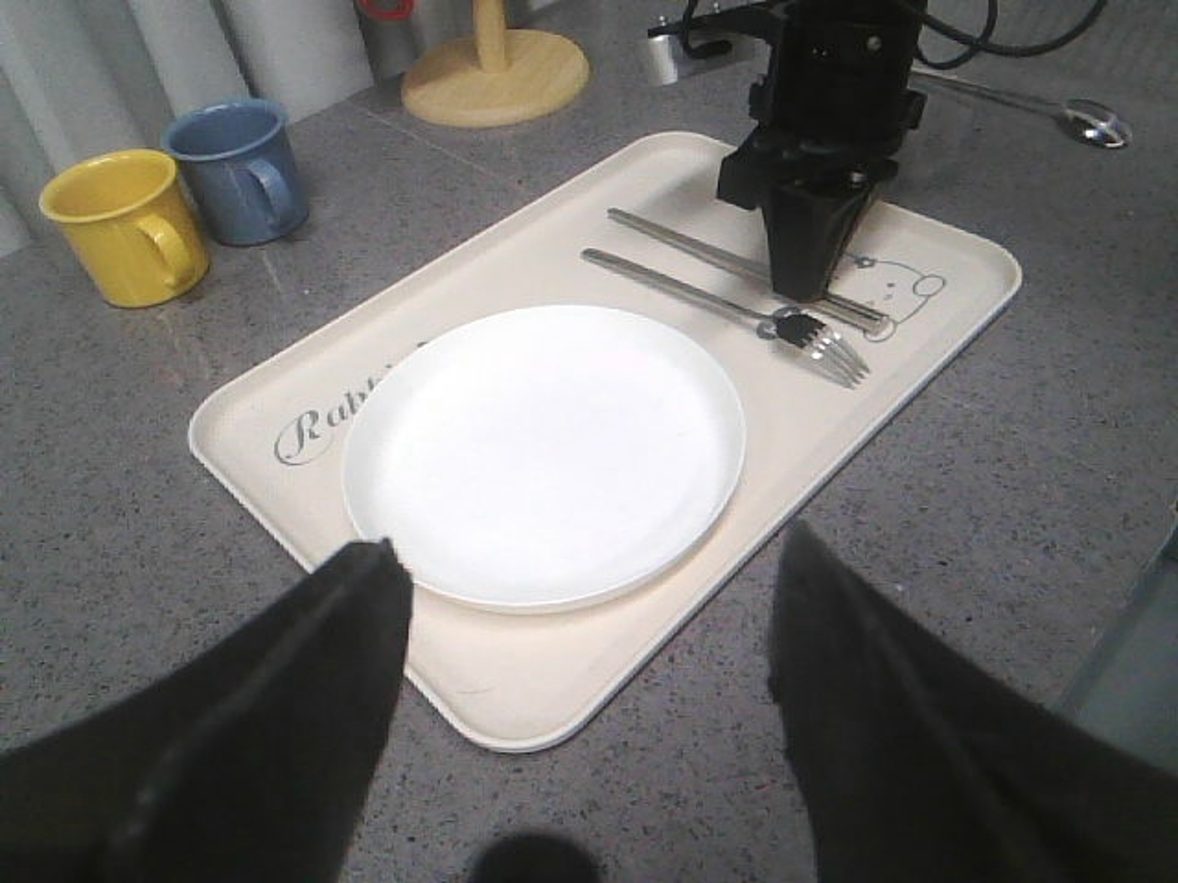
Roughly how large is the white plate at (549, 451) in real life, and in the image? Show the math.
Actual size: about 18.4 cm
Opposite edges: (345, 458), (742, 458)
Size in pixels = 742 - 345 = 397 px
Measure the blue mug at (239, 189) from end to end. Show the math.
Actual size: about 9.2 cm
Opposite edges: (217, 103), (253, 244)
Size in pixels = sqrt((253 - 217)^2 + (244 - 103)^2) = 146 px
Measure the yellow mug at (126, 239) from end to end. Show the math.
Actual size: about 9.1 cm
Opposite edges: (98, 157), (149, 303)
Size in pixels = sqrt((149 - 98)^2 + (303 - 157)^2) = 155 px
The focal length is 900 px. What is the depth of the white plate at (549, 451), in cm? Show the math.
Depth = focal length * actual size / size in pixels = 900 * 18.4 / 397 = 41.7 cm
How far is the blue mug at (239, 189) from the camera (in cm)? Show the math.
Depth = focal length * actual size / size in pixels = 900 * 9.2 / 146 = 56.7 cm
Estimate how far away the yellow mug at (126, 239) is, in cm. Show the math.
Depth = focal length * actual size / size in pixels = 900 * 9.1 / 155 = 52.8 cm
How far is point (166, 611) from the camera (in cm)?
38.8
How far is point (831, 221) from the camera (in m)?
0.437
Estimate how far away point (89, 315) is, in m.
0.549
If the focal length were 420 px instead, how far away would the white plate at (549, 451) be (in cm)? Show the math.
Depth = focal length * actual size / size in pixels = 420 * 18.4 / 397 = 19.5 cm
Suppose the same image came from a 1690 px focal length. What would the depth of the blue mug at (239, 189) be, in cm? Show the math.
Depth = focal length * actual size / size in pixels = 1690 * 9.2 / 146 = 106.5 cm
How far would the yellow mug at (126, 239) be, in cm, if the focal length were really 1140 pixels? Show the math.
Depth = focal length * actual size / size in pixels = 1140 * 9.1 / 155 = 66.9 cm
